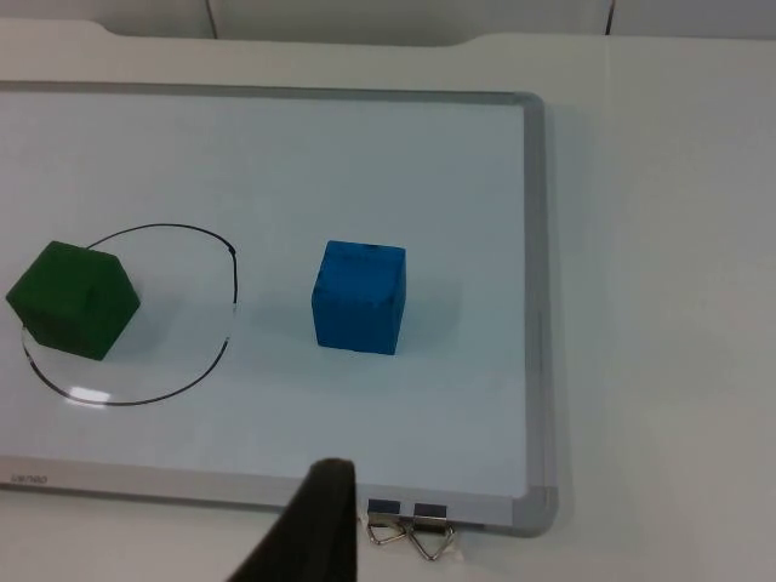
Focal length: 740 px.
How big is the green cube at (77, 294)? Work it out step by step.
Actual size ≈ 7.3 cm
Opposite edges: (42, 344), (107, 254)
Size in the image = √((107 − 42)² + (344 − 254)²) = 111 px
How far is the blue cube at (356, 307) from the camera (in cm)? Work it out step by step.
Actual size ≈ 6.8 cm
Opposite edges: (352, 351), (364, 244)
Size in the image = √((364 − 352)² + (351 − 244)²) = 108 px
Distance from the camera = focal length × actual size ÷ size in the image = 740 × 6.8 ÷ 108 = 46.6 cm
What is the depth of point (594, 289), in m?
0.498
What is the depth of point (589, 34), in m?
0.725
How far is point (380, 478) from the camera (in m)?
0.408
